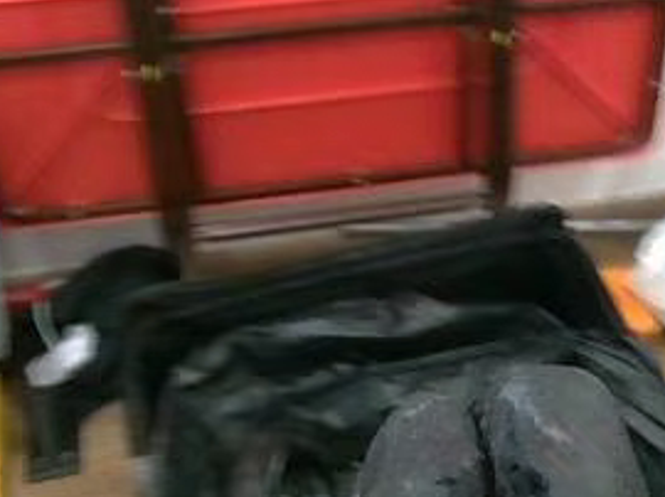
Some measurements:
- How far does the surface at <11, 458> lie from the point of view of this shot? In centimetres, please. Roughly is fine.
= 122
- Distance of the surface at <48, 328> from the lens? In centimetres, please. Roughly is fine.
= 128
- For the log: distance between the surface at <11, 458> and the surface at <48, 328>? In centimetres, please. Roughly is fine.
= 16
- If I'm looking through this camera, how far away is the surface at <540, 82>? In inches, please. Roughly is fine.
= 48
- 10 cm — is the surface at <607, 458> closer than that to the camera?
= yes
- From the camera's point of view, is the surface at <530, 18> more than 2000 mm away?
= no
